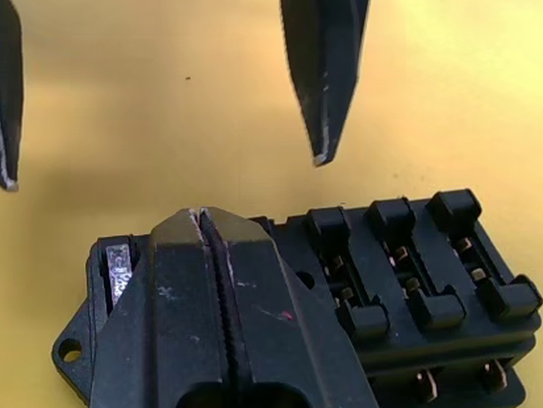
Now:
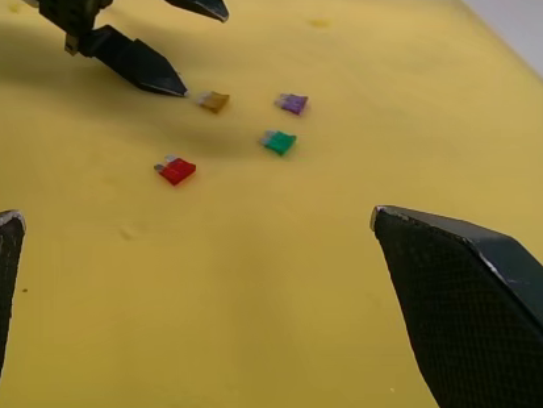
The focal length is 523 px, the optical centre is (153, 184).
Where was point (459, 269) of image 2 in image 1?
on the gripper
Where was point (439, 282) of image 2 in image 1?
on the gripper
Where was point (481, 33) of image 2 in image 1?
out of view
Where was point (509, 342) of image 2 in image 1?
on the gripper
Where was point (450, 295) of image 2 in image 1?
on the gripper
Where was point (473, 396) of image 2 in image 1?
on the gripper
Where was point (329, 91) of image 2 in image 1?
out of view
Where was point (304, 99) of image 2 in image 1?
out of view
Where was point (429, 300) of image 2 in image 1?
on the gripper
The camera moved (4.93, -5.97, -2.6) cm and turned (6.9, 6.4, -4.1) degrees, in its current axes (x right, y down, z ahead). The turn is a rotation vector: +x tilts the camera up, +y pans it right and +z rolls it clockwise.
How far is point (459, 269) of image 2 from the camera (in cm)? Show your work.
Same point in image 1: it moves with the camera, so can't triangulate
Depth ≈ 7.6 cm
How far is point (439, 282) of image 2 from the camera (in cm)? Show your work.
Same point in image 1: it moves with the camera, so can't triangulate
Depth ≈ 8.2 cm
